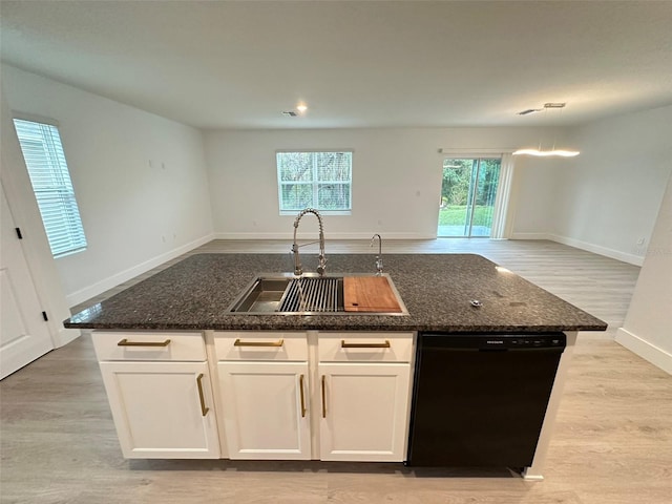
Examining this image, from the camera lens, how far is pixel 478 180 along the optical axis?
20.6 ft

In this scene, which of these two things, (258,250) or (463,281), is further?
(258,250)

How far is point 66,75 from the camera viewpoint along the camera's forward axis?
2.79 metres

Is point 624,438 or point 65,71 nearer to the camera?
point 624,438

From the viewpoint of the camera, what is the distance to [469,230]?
259 inches

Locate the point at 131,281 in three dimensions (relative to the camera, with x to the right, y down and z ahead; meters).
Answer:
(-2.97, 0.44, 3.99)

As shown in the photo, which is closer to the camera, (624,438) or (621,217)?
(624,438)

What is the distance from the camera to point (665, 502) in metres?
1.28

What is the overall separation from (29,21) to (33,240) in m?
1.55

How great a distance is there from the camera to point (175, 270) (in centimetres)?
174

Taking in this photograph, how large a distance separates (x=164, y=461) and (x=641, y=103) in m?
6.74

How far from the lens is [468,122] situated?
5258 mm

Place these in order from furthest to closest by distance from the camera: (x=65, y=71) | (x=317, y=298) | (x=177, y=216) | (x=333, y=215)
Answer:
(x=333, y=215) → (x=177, y=216) → (x=65, y=71) → (x=317, y=298)

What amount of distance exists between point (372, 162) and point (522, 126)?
126 inches

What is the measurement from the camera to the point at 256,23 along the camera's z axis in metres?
1.84

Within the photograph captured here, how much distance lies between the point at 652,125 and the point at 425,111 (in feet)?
11.6

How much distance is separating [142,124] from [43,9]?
9.62 feet

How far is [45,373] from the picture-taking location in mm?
2123

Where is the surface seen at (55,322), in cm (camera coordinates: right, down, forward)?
(-247, 62, 241)

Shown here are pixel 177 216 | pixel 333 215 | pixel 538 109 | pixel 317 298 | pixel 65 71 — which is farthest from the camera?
pixel 333 215

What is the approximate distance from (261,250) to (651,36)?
552 centimetres

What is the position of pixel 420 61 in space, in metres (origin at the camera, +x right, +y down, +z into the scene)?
(0.75, -1.70, 2.44)

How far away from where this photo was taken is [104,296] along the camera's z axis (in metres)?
3.47
